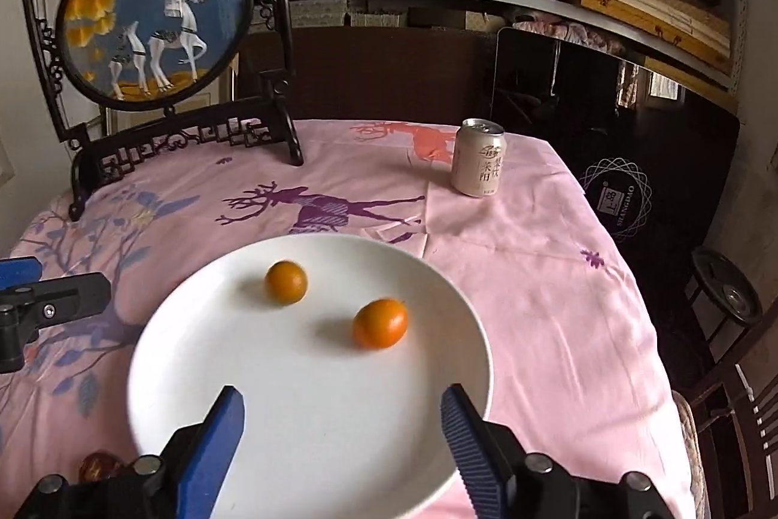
To close the gap between the dark wrinkled fruit at pixel (99,467) and the drink can at pixel (481,145) by moving only the dark wrinkled fruit at pixel (99,467), which way should the arm slide it in the image, left or right? right
If a scanner read this picture from top to bottom, which of the orange at pixel (381,321) or the drink can at pixel (481,145) would get scanned last? the orange
In a coordinate system for this image where y increases upward, would the orange at pixel (381,321) get a higher y value than the dark wrinkled fruit at pixel (99,467)? yes
With zero at the image's left edge, would a horizontal ruler reading at the dark wrinkled fruit at pixel (99,467) exceed one at the orange at pixel (381,321)? no
